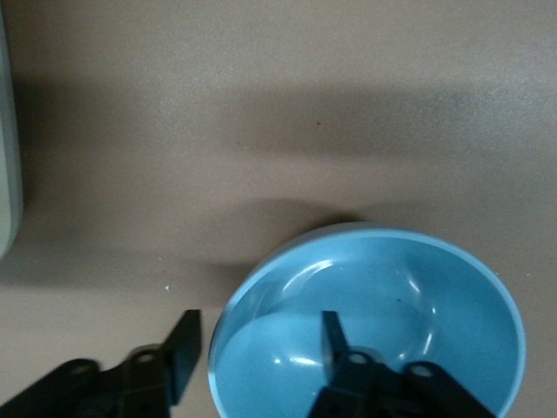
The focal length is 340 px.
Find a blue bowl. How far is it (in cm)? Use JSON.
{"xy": [412, 298], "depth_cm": 17.3}
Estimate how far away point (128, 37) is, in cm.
14.9
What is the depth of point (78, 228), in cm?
17.6
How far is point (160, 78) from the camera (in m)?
0.154
